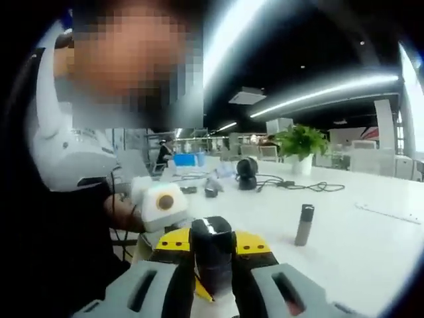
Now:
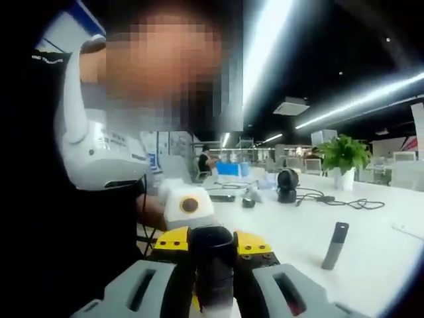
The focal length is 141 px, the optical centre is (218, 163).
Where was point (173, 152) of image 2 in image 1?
[128, 146]
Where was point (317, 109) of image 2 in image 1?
[273, 99]
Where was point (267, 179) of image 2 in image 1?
[225, 167]
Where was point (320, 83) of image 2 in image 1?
[280, 75]
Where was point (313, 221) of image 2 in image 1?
[278, 205]
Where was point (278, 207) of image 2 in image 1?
[240, 194]
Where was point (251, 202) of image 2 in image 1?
[214, 191]
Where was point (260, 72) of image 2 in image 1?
[219, 62]
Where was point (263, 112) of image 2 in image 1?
[218, 101]
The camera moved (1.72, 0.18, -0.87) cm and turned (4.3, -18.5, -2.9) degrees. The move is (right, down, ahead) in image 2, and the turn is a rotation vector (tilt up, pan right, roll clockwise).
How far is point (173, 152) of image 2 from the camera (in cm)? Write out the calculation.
Match in image 1: (128, 146)
Lens distortion: too large to triangulate
Estimated depth ~ 365.5 cm
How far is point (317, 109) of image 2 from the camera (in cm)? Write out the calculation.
Match in image 1: (273, 99)
Lens distortion: too large to triangulate
Estimated depth ~ 347.3 cm
